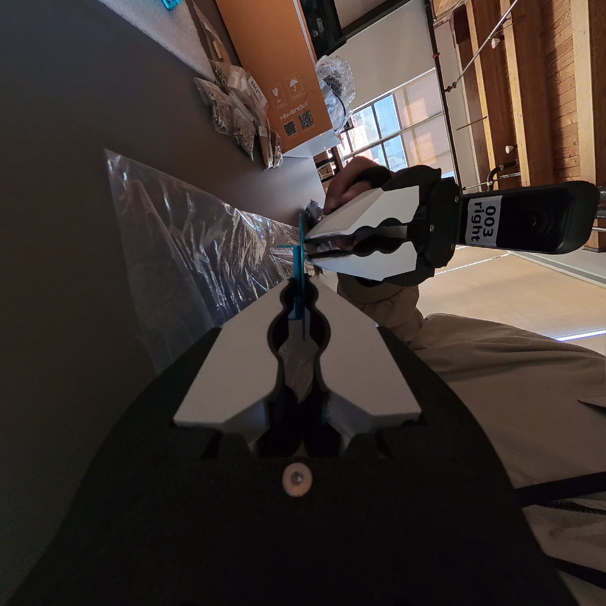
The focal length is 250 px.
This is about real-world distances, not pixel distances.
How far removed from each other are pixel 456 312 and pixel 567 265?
1.332 metres

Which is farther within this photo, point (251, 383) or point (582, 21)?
point (582, 21)

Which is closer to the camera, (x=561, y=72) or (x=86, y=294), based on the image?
(x=86, y=294)

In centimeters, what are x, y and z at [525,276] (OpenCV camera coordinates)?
(285.7, -33.4, 326.3)

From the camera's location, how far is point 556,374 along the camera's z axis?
30.1 centimetres

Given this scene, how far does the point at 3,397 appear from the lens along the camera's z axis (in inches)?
2.73

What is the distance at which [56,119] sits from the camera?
0.101 metres

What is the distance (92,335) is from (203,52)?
27.4cm

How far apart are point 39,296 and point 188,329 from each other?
58 mm

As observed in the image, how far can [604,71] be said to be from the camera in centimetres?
244.5

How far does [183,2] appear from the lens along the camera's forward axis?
21.9 centimetres

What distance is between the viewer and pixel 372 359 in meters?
0.082

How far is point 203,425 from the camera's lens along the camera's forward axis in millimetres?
63

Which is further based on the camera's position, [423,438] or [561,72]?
[561,72]

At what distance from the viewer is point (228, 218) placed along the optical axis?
0.629 feet

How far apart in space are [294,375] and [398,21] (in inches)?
283.41

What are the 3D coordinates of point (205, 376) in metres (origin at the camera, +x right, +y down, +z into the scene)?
(-0.029, 0.022, 0.076)
